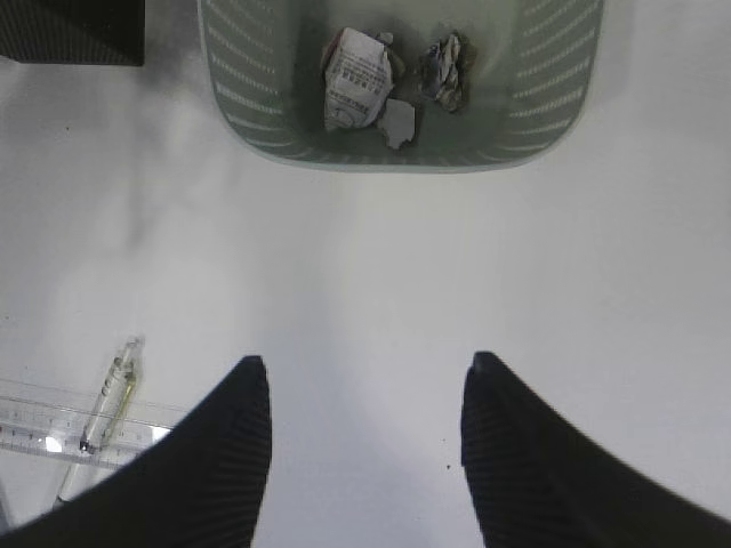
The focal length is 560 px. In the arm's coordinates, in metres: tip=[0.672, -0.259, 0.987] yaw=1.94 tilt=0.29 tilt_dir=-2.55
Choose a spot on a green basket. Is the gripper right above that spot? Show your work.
Green basket: pixel (537, 45)
Going straight down, the gripper lands at: (379, 250)
Gap right in the image: about 0.079 m
Gap up in the image: about 0.105 m
Image right, in the arm's axes = (cos(yaw), sin(yaw)) = (cos(1.94), sin(1.94)) = (-0.361, 0.933)
Image up, in the arm's axes = (-sin(yaw), cos(yaw)) = (-0.933, -0.361)
Move = gap right * image right + gap up * image up = 0.079 * (-0.361, 0.933) + 0.105 * (-0.933, -0.361) = (-0.126, 0.036) m
Target = tip + move = (0.672, -0.259) + (-0.126, 0.036) = (0.546, -0.223) m
Length of the move = sqrt((-0.126)^2 + 0.036^2) = 0.131 m
Lined up (within 0.02 m)? 0.131 >= 0.02, so no
